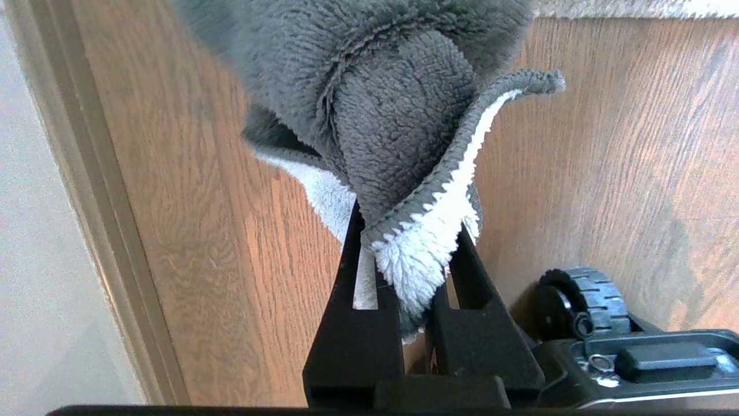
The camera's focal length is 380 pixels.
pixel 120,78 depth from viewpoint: 409 millimeters
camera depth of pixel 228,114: 439 millimeters
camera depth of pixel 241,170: 469 millimeters
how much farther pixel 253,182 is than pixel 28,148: 142 millimeters
